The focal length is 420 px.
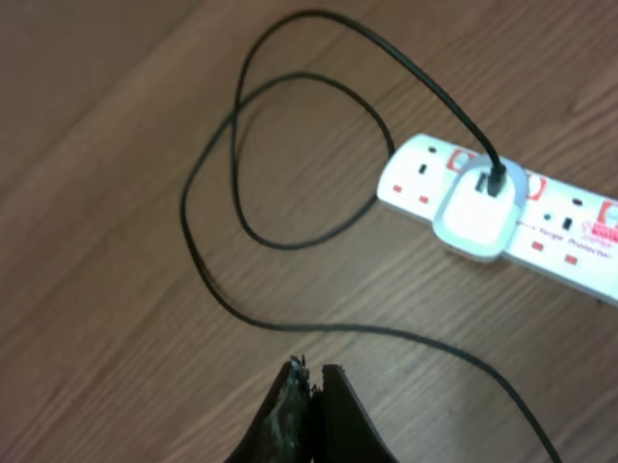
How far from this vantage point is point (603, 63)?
330 mm

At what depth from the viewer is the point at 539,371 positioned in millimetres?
294

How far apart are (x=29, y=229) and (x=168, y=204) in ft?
0.63

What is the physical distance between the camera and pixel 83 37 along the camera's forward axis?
0.46 metres

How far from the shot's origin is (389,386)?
325mm

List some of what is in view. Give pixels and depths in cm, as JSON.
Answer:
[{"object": "white adapter", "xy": [479, 215], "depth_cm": 27.8}, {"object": "power strip", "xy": [558, 238], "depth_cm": 28.6}]

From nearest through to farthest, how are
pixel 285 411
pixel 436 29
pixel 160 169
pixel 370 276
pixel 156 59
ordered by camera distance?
1. pixel 285 411
2. pixel 370 276
3. pixel 436 29
4. pixel 160 169
5. pixel 156 59

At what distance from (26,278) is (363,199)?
0.39m

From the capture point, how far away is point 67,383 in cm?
42.5

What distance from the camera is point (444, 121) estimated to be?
36.3cm

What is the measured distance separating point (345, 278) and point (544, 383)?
0.540 feet

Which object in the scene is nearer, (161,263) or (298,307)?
(298,307)

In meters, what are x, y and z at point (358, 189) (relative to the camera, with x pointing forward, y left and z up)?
(0.374, -0.044, 0.037)

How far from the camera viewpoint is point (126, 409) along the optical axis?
395 millimetres

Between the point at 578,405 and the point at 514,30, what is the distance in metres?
0.31

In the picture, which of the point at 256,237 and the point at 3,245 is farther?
the point at 3,245

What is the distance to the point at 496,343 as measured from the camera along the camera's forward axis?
0.31m

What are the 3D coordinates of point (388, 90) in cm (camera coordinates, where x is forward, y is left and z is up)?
(38.9, -7.4, 13.1)
